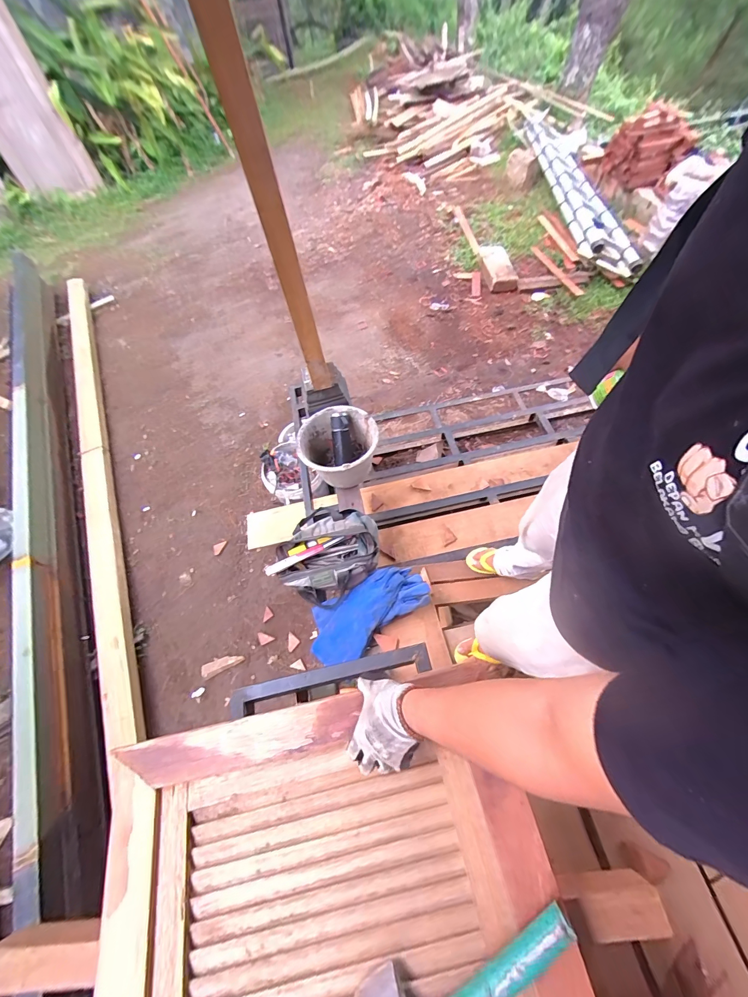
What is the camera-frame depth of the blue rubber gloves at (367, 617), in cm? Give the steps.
Opposite edges: (311, 652), (428, 584)
Real size across the line of sight ≈ 41.5 cm
Size in the image = √((428 - 311)² + (652 - 584)²) = 135 px
Focal length ≈ 360 px
Distance = focal length · real size / size in the image = 360 · 41.5 / 135 = 110.7 cm
